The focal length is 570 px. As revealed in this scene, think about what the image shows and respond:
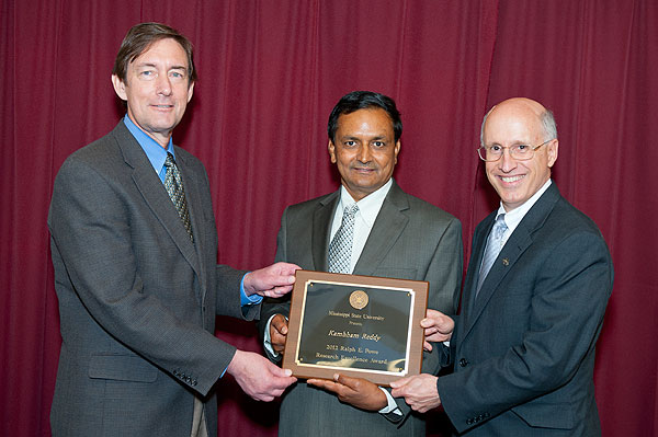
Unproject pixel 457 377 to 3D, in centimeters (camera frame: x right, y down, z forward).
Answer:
(47, 58, 209)

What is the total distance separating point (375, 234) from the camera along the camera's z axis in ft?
7.93

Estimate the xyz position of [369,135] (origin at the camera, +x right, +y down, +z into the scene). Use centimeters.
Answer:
(18, -37, 256)

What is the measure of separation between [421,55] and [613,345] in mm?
1985

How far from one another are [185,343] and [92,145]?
82cm

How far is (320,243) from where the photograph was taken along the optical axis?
2.52 m

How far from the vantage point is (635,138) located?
325 cm

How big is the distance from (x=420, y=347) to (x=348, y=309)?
307 millimetres

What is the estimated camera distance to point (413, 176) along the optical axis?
11.0 ft

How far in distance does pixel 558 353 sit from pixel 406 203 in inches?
35.5

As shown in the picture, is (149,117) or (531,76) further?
(531,76)

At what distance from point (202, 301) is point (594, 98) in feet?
8.03

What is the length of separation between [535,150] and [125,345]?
1683mm

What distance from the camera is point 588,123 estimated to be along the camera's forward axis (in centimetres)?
326

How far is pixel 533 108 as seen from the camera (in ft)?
7.17

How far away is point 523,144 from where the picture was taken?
85.3 inches

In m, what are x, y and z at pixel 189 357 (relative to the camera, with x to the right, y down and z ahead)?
(-0.50, 0.50, 2.07)

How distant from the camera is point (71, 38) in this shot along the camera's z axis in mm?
3473

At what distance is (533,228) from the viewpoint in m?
2.08

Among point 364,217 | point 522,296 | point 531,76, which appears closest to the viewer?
point 522,296

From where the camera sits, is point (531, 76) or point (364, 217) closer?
point (364, 217)

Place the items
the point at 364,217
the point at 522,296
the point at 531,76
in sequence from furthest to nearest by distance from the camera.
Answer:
1. the point at 531,76
2. the point at 364,217
3. the point at 522,296

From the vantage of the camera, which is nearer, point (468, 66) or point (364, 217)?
point (364, 217)
